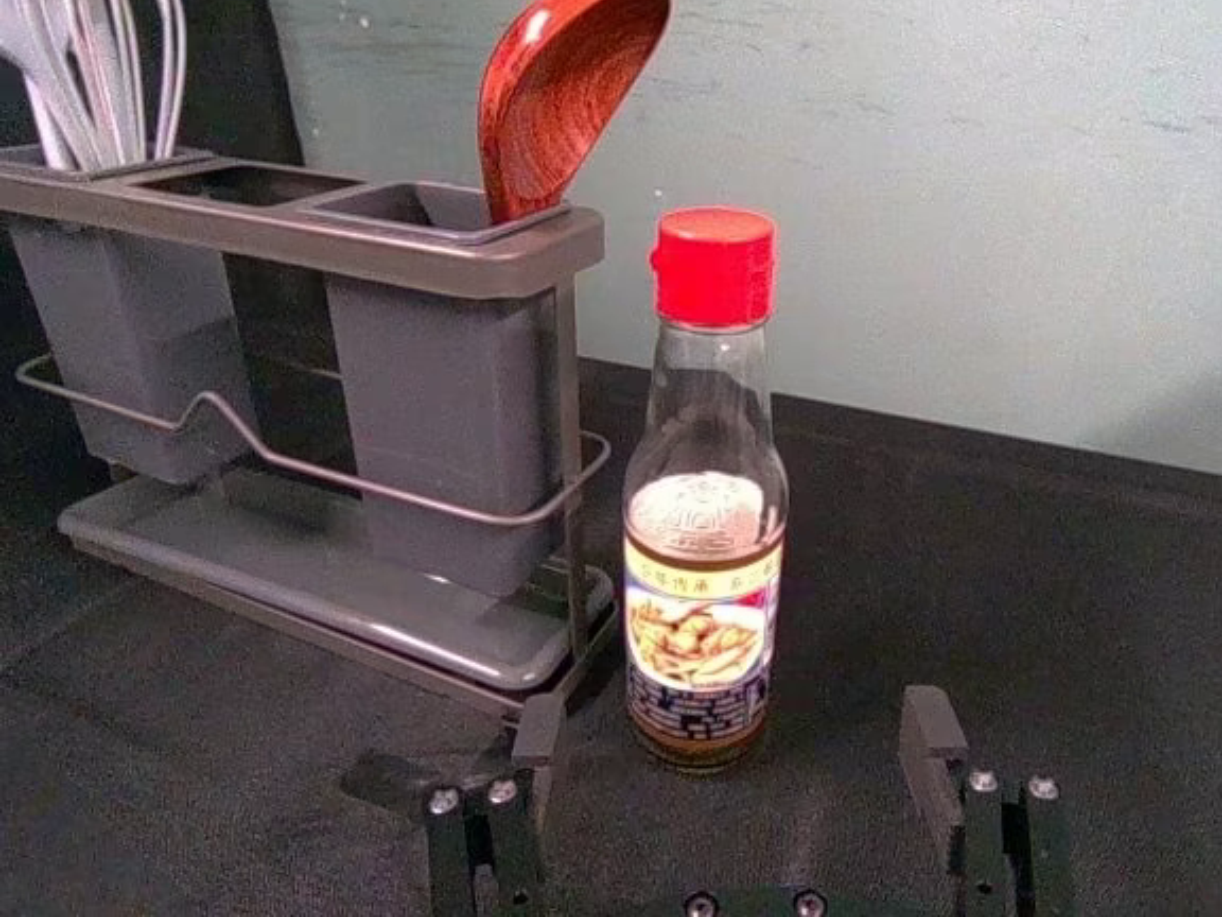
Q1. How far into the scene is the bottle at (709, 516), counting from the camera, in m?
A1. 0.224

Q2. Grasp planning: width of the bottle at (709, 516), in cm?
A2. 4.6

